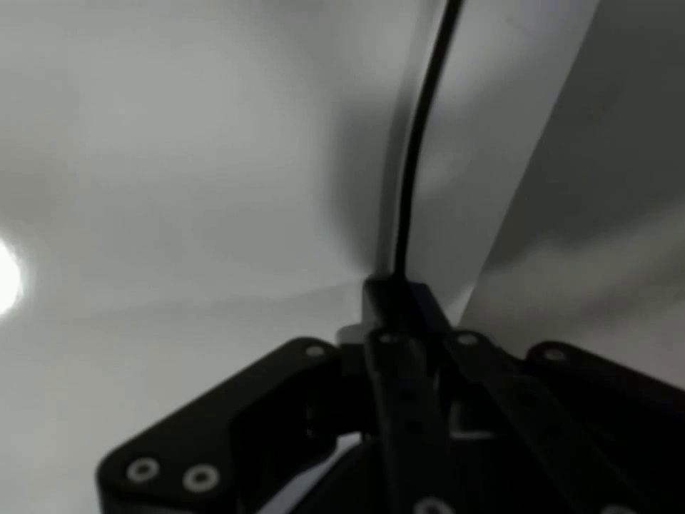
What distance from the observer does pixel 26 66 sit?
13.2 centimetres

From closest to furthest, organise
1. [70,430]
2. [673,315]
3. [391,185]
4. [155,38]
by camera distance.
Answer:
[155,38] → [391,185] → [70,430] → [673,315]

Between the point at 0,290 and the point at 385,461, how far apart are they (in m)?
0.14

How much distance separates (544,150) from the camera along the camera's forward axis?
0.548 feet

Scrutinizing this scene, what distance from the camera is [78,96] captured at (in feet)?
0.45

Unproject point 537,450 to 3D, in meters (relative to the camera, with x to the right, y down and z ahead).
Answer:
(0.031, 0.031, 0.086)

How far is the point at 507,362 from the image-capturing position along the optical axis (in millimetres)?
123

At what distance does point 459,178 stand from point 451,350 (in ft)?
0.20

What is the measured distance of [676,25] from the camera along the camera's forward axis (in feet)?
0.52

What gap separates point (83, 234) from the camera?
153 millimetres

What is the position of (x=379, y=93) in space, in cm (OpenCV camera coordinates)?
(1.0, -4.7, 15.0)

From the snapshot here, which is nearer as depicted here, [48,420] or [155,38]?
[155,38]

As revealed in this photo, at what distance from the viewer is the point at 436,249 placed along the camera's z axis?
175mm

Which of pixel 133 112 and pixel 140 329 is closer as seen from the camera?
pixel 133 112

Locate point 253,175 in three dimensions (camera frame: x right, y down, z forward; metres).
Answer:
(-0.027, -0.024, 0.155)

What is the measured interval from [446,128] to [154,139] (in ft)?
0.28

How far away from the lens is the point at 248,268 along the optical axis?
16.7 cm

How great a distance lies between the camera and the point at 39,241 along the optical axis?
0.15 meters

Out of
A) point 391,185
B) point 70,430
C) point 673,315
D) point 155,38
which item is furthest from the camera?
point 673,315

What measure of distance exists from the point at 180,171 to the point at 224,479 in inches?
3.72

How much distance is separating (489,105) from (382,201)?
0.137 ft

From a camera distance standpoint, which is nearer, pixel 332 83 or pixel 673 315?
pixel 332 83

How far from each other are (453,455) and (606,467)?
2.2 centimetres
